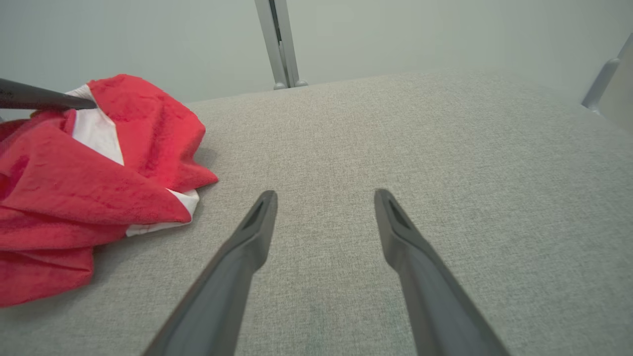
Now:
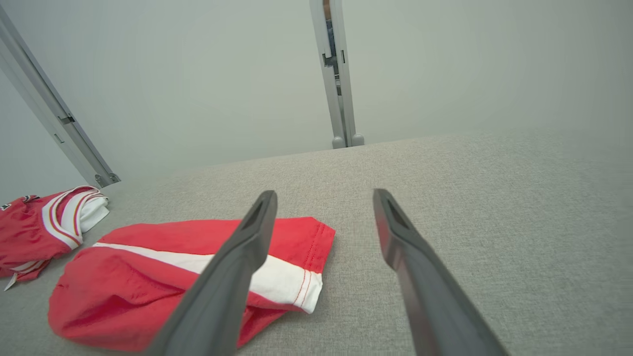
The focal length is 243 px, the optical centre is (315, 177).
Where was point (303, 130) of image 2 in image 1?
[242, 80]
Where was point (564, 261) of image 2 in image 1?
[480, 192]
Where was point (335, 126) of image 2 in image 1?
[276, 74]
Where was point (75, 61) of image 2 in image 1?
out of view
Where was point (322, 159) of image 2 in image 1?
[250, 105]
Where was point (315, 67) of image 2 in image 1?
[248, 3]
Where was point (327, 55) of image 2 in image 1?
out of view
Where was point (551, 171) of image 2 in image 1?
[478, 108]
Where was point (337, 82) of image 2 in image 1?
[275, 23]
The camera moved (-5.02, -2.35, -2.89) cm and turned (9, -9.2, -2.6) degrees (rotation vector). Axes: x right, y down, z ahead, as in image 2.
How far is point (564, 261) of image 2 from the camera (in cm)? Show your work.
Match in image 1: (480, 192)
Lens distortion: too large to triangulate
Depth by eye ~ 20.4 cm
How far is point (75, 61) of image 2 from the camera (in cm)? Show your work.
Match in image 1: out of view, so can't triangulate
Depth by eye ~ 79.1 cm
